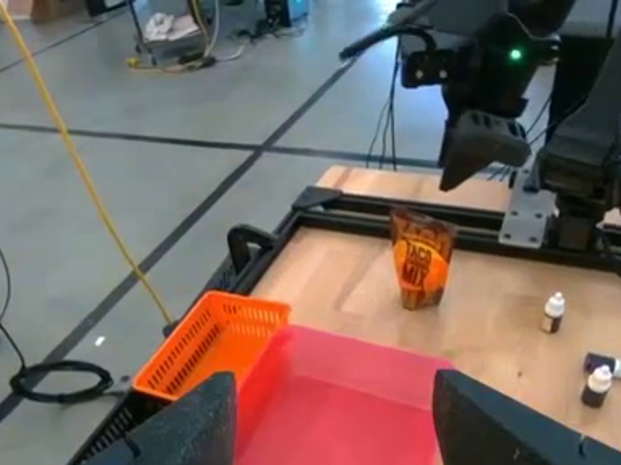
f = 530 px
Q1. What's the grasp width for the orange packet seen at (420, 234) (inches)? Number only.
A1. 2

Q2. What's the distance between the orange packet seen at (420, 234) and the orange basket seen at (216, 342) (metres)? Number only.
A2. 0.26

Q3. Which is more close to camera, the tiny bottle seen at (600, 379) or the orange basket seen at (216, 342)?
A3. tiny bottle

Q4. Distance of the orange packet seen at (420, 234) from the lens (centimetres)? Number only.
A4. 56

